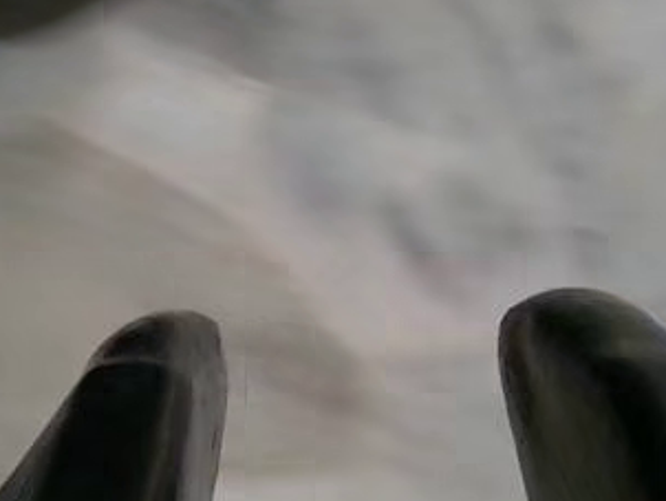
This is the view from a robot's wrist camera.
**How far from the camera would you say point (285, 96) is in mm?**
about 646 millimeters

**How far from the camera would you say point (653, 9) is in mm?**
about 833 millimeters

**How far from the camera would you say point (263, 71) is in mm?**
about 639 millimeters

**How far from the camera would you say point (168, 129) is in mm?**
about 611 millimeters

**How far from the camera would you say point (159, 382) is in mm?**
about 73 millimeters

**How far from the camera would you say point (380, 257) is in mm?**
about 684 millimeters

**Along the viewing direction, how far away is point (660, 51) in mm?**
about 833 millimeters

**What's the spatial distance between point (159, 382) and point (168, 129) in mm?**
about 555 millimeters

